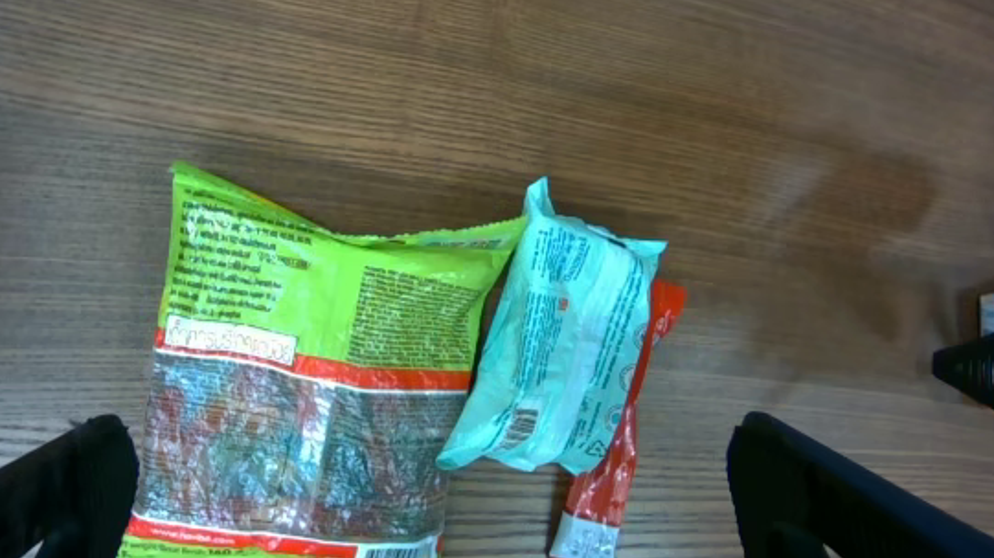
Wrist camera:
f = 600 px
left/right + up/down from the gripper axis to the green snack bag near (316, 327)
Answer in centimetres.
You'd move 5 cm left and 6 cm down.
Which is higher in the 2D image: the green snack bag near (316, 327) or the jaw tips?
In the 2D image, the green snack bag near (316, 327) appears higher than the jaw tips.
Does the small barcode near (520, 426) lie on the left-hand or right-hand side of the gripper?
Hmm, right.
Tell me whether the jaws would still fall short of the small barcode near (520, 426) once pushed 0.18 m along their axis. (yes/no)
no
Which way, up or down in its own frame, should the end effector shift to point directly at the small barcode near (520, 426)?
In gripper coordinates, pointing straight at the small barcode near (520, 426) requires the gripper to move down.
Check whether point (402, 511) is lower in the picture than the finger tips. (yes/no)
Yes.
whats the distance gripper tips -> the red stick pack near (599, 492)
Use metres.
The gap is 0.22 m.
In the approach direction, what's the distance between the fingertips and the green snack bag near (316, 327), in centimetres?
12 cm from the fingertips.
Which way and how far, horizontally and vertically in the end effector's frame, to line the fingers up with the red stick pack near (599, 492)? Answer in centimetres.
Move the gripper 8 cm right and 16 cm down.
